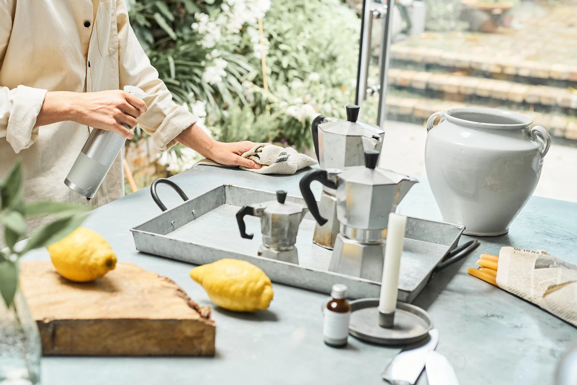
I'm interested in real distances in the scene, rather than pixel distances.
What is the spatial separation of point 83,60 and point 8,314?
3.74 feet

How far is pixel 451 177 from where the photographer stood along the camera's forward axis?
125 centimetres

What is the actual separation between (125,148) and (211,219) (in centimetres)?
213

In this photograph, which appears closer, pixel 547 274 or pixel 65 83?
pixel 547 274

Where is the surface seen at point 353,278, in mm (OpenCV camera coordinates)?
(113, 148, 947)

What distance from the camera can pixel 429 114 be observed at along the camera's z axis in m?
4.10

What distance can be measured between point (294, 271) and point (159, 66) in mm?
2702

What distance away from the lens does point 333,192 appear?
1193 mm

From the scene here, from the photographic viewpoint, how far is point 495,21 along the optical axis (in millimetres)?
3830

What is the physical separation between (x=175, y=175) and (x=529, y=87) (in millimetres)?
3157

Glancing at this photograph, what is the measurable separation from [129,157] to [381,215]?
105 inches

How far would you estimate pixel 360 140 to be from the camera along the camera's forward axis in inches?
45.5

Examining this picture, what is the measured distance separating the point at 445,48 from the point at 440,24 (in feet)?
0.59

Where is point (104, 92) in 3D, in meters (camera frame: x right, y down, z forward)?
(-0.46, -0.25, 1.37)

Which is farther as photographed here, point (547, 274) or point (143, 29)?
point (143, 29)

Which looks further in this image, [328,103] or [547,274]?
[328,103]

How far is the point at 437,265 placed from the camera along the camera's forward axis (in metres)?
1.04

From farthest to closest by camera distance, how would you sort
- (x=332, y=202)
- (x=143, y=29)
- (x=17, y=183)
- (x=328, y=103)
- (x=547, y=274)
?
(x=328, y=103) > (x=143, y=29) > (x=332, y=202) > (x=547, y=274) > (x=17, y=183)

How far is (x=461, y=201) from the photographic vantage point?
4.17 feet

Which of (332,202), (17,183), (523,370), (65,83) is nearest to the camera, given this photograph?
(17,183)

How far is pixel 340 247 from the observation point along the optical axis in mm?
1017

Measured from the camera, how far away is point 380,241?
100 centimetres

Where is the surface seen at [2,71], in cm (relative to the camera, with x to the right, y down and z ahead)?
(-76, -32, 147)
